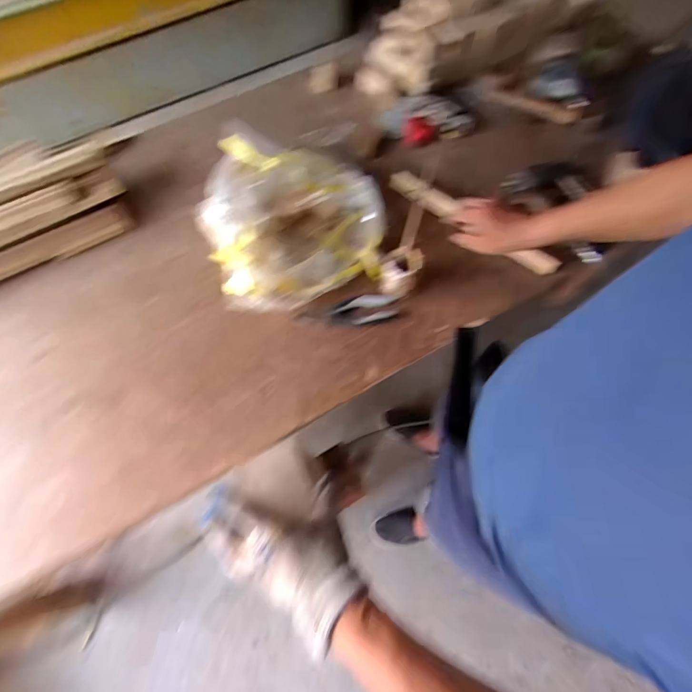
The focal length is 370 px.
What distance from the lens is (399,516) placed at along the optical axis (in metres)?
1.226

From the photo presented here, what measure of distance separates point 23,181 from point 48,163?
6.0 centimetres

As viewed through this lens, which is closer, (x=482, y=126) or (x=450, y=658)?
(x=482, y=126)

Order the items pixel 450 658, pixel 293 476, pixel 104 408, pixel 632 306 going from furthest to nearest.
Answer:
pixel 450 658
pixel 104 408
pixel 293 476
pixel 632 306

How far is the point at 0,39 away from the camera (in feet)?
4.267

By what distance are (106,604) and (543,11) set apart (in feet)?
6.605

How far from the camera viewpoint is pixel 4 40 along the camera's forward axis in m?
1.307

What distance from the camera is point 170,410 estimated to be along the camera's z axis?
671mm

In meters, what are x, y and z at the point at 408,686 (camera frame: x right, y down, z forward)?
(0.049, 0.267, 0.289)

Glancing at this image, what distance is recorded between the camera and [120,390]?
2.253 feet

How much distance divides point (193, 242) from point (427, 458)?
101.9 cm

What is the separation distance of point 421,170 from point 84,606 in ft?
5.247

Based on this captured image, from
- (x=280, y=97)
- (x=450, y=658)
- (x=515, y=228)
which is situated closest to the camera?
(x=515, y=228)

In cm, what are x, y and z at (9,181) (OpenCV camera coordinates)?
(-64.7, -31.7, 70.8)

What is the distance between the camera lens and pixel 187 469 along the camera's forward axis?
25.30 inches

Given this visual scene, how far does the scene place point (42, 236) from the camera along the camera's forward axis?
720 mm

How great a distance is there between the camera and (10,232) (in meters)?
0.695

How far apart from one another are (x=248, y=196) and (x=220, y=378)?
0.349 metres

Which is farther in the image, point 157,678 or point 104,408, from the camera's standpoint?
point 157,678

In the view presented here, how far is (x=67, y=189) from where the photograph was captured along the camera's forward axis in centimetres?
70.5

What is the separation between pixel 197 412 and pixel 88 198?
477 millimetres

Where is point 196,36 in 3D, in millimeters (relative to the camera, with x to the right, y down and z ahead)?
(-505, -1044, 1243)
